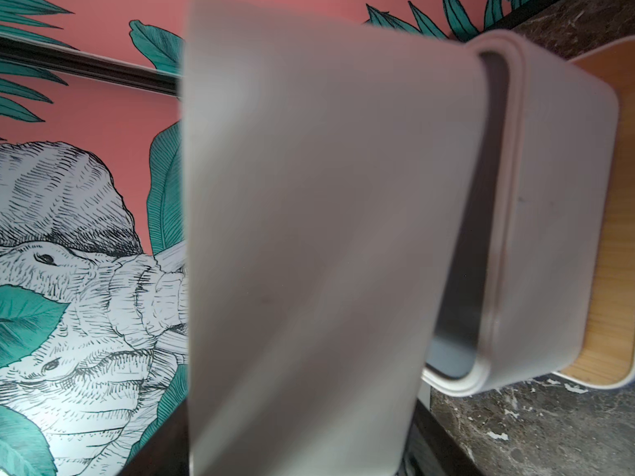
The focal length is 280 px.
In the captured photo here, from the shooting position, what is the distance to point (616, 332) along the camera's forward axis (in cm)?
11.4

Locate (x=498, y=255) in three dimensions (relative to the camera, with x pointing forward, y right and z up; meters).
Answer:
(0.092, 0.057, -0.005)

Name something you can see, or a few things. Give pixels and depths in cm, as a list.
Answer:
- grey-lidded box [547, 204]: 10.0 cm

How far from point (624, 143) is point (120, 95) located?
2.682 feet

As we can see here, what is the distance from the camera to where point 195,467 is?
6.8cm

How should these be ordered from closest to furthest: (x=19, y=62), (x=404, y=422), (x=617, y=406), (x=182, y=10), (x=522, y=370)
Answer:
(x=404, y=422)
(x=522, y=370)
(x=617, y=406)
(x=182, y=10)
(x=19, y=62)

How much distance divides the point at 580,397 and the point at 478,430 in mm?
160

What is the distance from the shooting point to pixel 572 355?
0.121m

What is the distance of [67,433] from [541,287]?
0.916 m

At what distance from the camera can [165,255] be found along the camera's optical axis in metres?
0.671

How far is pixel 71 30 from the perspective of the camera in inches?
19.79

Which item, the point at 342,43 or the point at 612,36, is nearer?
the point at 342,43

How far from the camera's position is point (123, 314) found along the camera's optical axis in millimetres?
633

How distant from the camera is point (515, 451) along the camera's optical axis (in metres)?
0.407

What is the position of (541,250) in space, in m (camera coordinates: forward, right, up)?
(0.100, 0.075, -0.004)

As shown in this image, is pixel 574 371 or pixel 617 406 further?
pixel 617 406

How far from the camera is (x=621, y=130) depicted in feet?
0.380

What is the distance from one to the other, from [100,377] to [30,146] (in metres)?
0.506
